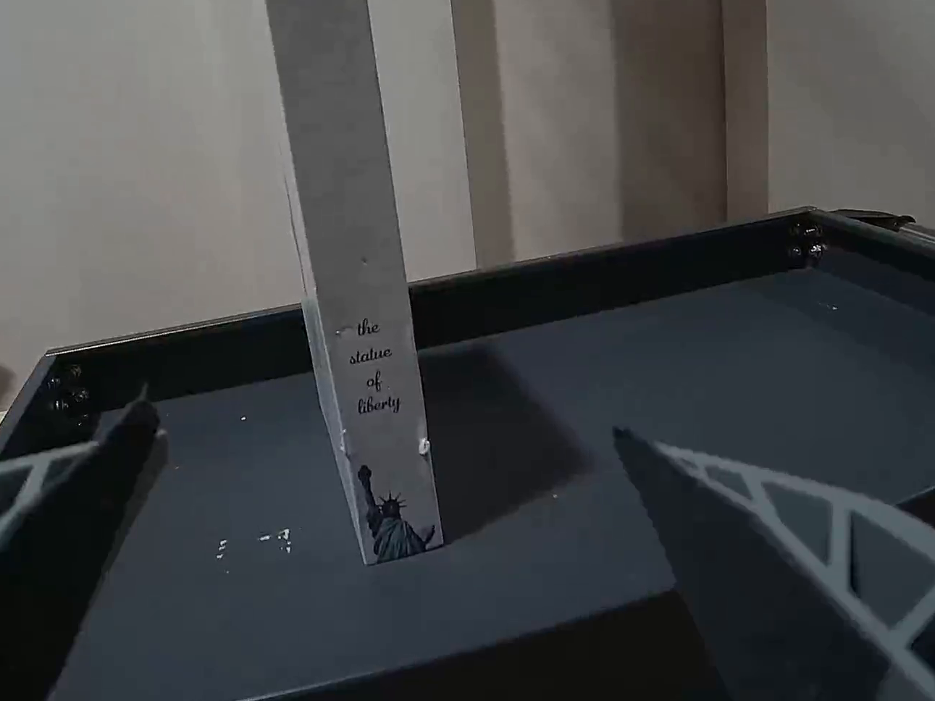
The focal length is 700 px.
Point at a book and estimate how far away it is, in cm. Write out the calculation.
Location: (342, 196)
Edge pixels: (302, 273), (403, 259)
Size in the image = √((403 - 302)² + (273 - 259)²) = 102 px
True size ≈ 4.3 cm
Depth = focal length · true size / size in the image = 700 · 4.3 / 102 = 29.5 cm
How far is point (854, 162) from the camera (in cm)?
176.6
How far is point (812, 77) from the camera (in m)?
1.685
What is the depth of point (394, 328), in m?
0.309
